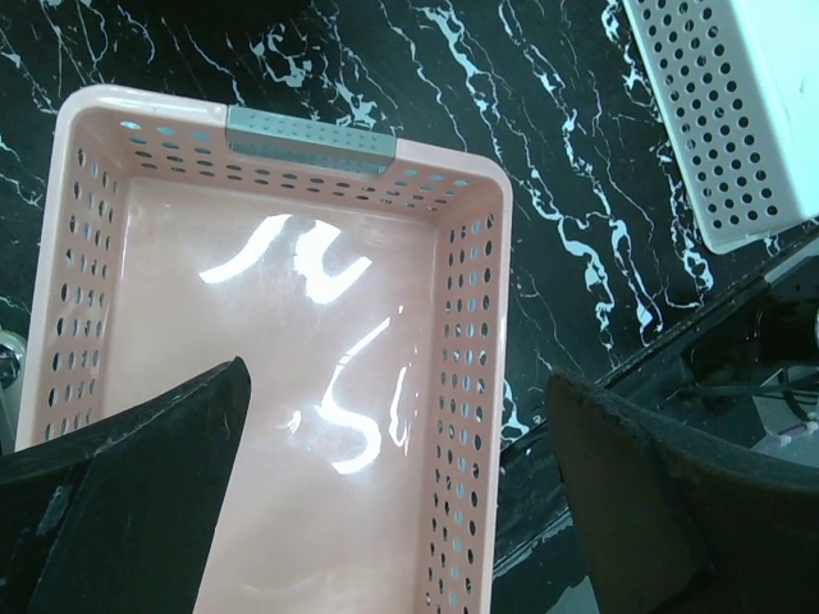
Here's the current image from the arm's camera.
the white perforated basket @ x=730, y=63 forward offset from the jaw tips along the approach axis	31.6 centimeters
hand lateral shift for the white perforated basket @ x=730, y=63	25.6 centimeters right
the pink basket @ x=330, y=255 lateral side vs the fingertips	left
